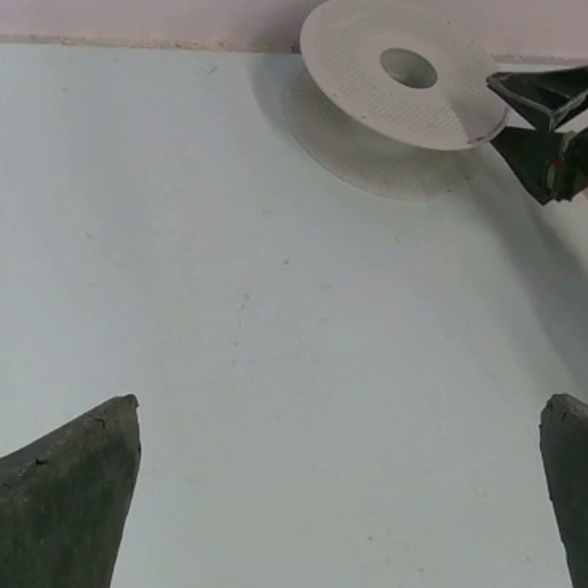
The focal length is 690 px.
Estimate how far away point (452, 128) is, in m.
0.59
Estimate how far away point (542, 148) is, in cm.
59.1
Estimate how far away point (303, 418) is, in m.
0.47
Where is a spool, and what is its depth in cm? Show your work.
Location: (391, 103)
Opposite edges: (302, 54), (481, 143)
Apparent size = √((481 - 302)² + (143 - 54)²) = 200 px
True size ≈ 16.9 cm
Distance from the camera = focal length × true size / apparent size = 690 × 16.9 / 200 = 58.3 cm
